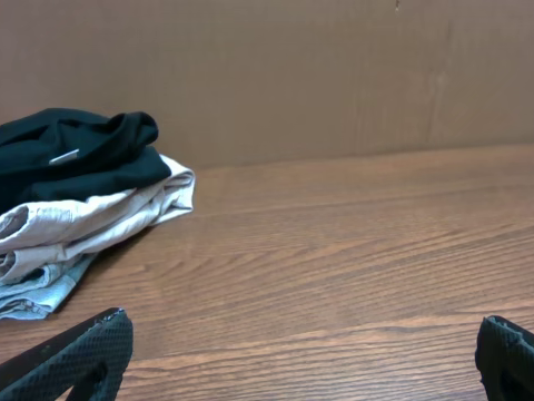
> Which sideways direction is toward the black garment @ column 2, row 174 for the gripper, left or right?
Left.
> Compared with the cloth @ column 45, row 233, is the gripper farther left? (Y/N)
N.
